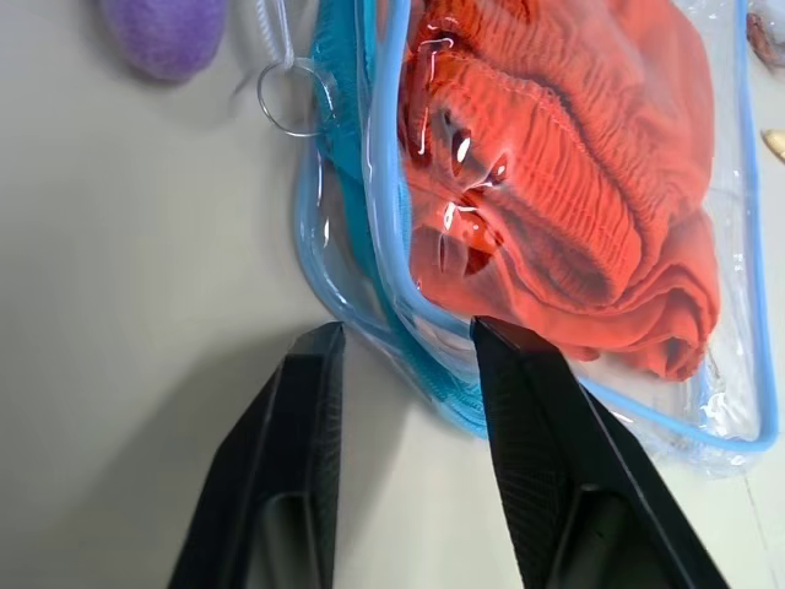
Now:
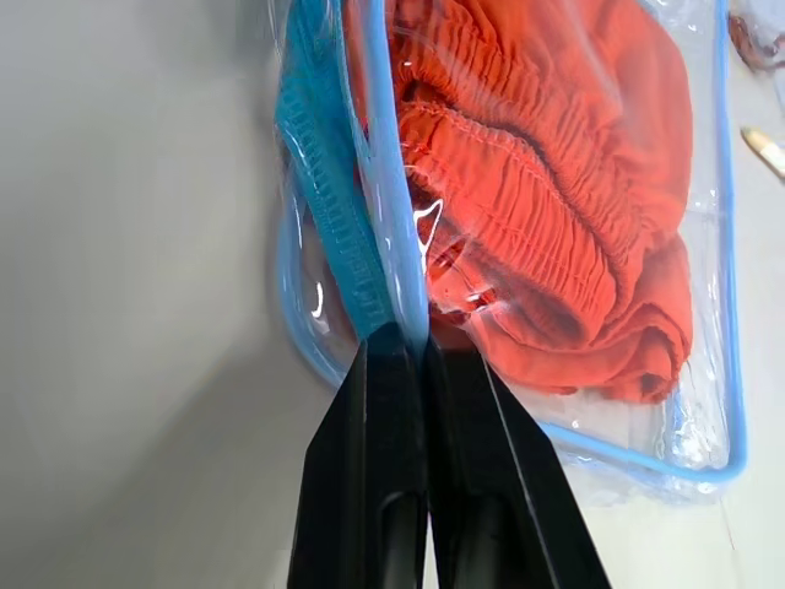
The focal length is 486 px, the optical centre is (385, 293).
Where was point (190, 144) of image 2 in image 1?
[202, 207]
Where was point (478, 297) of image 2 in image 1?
moved
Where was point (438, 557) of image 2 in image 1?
on the gripper
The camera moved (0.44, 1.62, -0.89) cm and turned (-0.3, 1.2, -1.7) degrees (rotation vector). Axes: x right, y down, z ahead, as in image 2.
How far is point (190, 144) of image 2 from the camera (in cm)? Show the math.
Same point in image 1: (202, 207)
Lens distortion: small
With the camera's turn undone = (202, 207) rotated by (0.3, -1.2, 1.7) degrees = (193, 198)
Parallax in y = 198 - 144 = 54 px
Pixels from centre = 198 - 293 = -95 px
Depth = (focal length × move down - pixels from centre × move ahead) / parallax = (486 × 1.62 - (-95) × (-0.89)) / 54 = (787.32 - 84.55) / 54 = 702.77 / 54 = 13.0 cm
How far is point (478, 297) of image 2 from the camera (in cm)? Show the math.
Same point in image 1: it moved, so can't triangulate
Depth by eye ≈ 11.6 cm
